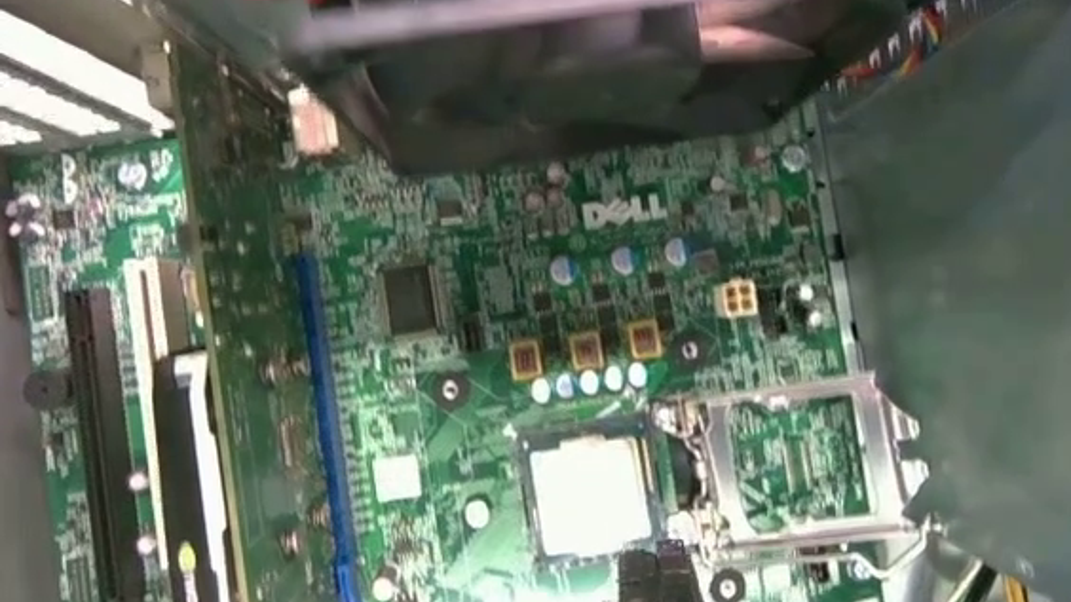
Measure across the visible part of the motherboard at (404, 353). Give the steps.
Physical size ≈ 24.4 cm
Edge pixels: (38, 404), (843, 294)
Apparent size = √((843 - 38)² + (404 - 294)²) = 812 px
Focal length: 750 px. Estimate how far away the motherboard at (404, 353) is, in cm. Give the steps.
Depth = focal length · physical size / apparent size = 750 · 24.4 / 812 = 22.5 cm
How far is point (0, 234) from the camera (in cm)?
21.7
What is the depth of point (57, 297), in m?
0.220
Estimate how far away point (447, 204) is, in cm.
23.2
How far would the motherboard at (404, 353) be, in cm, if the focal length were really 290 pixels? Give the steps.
Depth = focal length · physical size / apparent size = 290 · 24.4 / 812 = 8.7 cm
